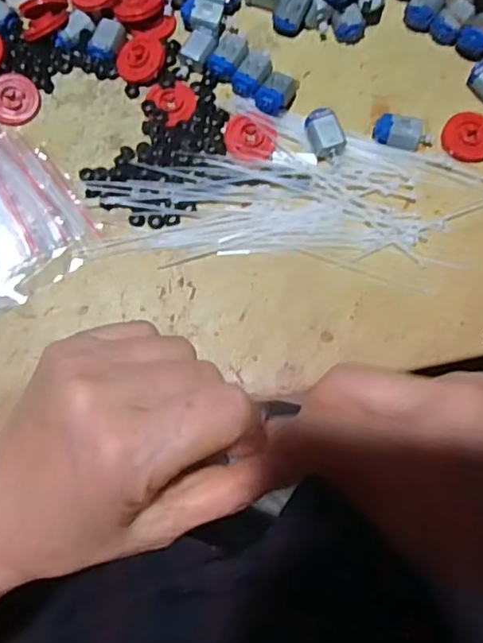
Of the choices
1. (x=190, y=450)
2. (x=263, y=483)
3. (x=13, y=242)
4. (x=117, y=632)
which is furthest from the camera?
(x=117, y=632)

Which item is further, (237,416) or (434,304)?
(434,304)

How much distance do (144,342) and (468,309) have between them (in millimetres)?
203

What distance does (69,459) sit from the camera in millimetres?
201

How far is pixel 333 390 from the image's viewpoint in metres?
0.248

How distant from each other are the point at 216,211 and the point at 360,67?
0.464 ft

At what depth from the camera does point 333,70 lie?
38.0 centimetres

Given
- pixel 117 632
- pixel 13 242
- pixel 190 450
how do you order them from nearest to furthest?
pixel 190 450 < pixel 13 242 < pixel 117 632

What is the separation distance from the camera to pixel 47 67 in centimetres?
36.1

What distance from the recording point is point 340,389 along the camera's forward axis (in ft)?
0.807

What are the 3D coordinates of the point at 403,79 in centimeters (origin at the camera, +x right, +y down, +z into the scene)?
(10.6, -15.9, 37.8)

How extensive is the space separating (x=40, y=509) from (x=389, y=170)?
0.277 meters

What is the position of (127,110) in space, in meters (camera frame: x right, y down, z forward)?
(-0.074, -0.137, 0.364)

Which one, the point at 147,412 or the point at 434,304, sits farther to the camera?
the point at 434,304

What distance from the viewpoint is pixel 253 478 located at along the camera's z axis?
232 mm

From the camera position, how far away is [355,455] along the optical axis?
222 mm

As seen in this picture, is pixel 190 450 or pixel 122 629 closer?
pixel 190 450

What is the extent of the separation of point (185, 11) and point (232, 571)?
1.345 feet

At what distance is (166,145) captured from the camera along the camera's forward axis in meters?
0.354

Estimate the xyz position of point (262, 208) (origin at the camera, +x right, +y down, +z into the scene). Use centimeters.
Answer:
(1.2, -6.9, 35.4)

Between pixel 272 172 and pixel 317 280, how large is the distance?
0.243 ft

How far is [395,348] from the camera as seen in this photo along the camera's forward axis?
342 millimetres

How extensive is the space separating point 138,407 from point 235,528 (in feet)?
1.139
